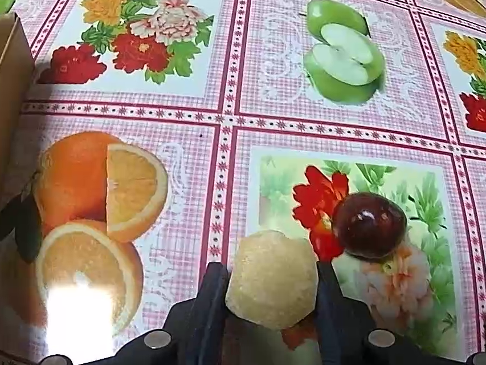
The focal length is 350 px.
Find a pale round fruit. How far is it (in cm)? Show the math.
Location: (274, 270)
Endpoints: (265, 326), (284, 234)
Size in the image = √((284 - 265)² + (326 - 234)²) = 94 px
True size ≈ 3.0 cm
Distance = focal length · true size / size in the image = 350 · 3.0 / 94 = 11.2 cm
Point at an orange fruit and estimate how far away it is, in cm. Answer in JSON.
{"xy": [87, 275], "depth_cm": 12.0}
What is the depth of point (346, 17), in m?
0.20
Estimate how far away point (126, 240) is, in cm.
12.9
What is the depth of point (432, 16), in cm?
22.5
